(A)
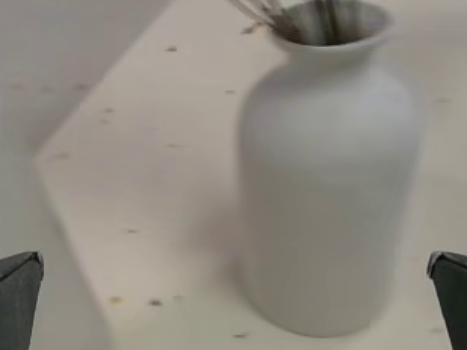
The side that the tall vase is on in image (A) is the right.
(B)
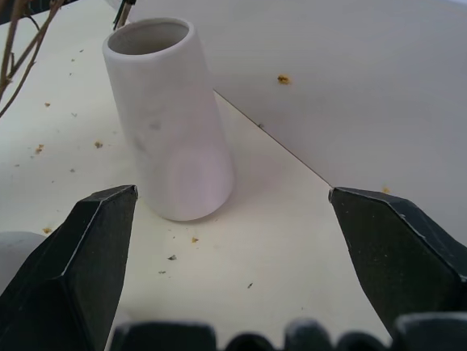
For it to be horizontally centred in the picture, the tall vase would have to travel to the right.
